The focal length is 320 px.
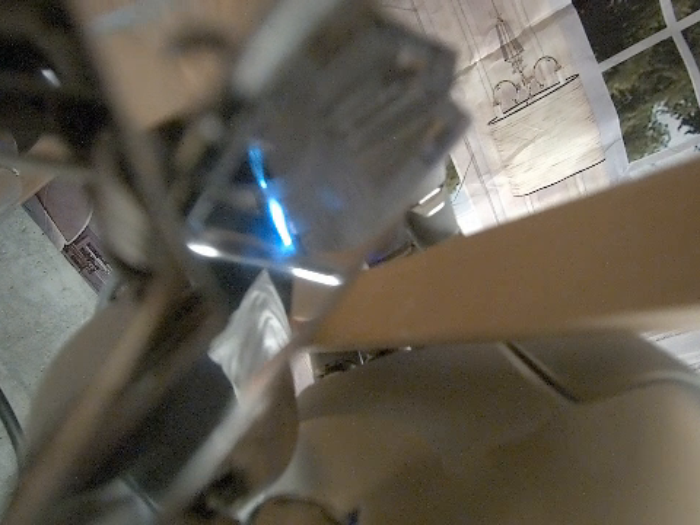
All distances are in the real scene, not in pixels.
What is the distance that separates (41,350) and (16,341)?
0.050 metres

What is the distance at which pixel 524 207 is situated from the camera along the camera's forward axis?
1.578 ft

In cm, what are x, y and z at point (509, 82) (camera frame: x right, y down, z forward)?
(20.9, -21.7, 43.1)

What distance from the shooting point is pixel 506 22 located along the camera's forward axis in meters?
0.423

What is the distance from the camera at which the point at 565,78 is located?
416mm

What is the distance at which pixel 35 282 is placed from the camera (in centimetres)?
82.7

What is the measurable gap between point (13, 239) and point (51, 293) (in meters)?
0.146

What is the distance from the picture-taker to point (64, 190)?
2.410 feet

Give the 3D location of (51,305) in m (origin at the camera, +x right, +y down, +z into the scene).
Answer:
(-0.771, 0.103, 0.838)

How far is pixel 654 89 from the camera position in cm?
39.9

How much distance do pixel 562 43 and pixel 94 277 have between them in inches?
40.57

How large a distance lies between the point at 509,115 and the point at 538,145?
53 mm

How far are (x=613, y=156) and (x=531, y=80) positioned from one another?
14.0 cm

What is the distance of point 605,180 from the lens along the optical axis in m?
0.439

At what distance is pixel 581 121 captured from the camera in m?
0.420

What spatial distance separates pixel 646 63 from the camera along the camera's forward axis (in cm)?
39.8

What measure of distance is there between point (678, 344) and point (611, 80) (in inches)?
17.54

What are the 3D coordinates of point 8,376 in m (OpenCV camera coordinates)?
(-0.766, 0.236, 0.723)
